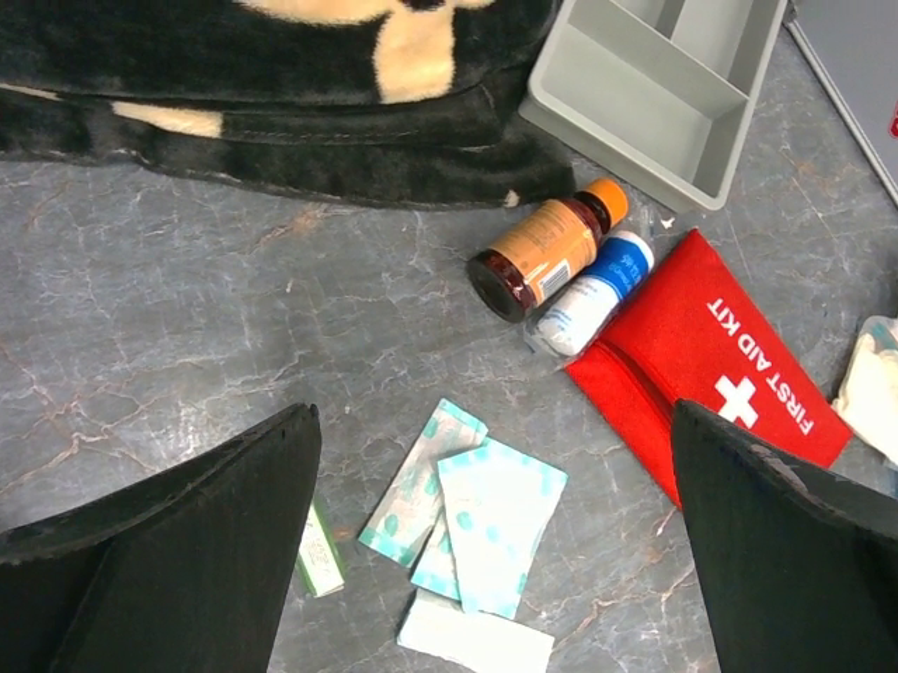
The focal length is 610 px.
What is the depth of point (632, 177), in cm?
38.2
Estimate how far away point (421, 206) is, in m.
0.35
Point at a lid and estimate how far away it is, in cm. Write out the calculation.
Location: (604, 188)
Edges: (595, 180), (624, 217)
Size in the image = sqrt((624 - 595)^2 + (217 - 180)^2) = 47 px
Actual size: about 2.8 cm
Depth = focal length * actual size / size in the image = 610 * 2.8 / 47 = 36.3 cm
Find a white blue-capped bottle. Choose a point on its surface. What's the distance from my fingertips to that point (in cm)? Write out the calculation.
Where the fingertips would meet: pixel (492, 414), depth: about 14.9 cm
White blue-capped bottle: pixel (567, 325), depth: about 33.6 cm
Forward = object depth - fingertip depth = 33.6 - 14.9 = 18.7 cm
Right of the fingertips: about 3.9 cm
Down from the fingertips: about -2.6 cm
Straight-line distance = sqrt(forward^2 + right^2 + down^2) = sqrt(18.7^2 + 3.9^2 + (-2.6)^2) = 19.3 cm
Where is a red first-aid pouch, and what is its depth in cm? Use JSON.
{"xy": [691, 347], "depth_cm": 37.5}
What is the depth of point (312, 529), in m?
0.28
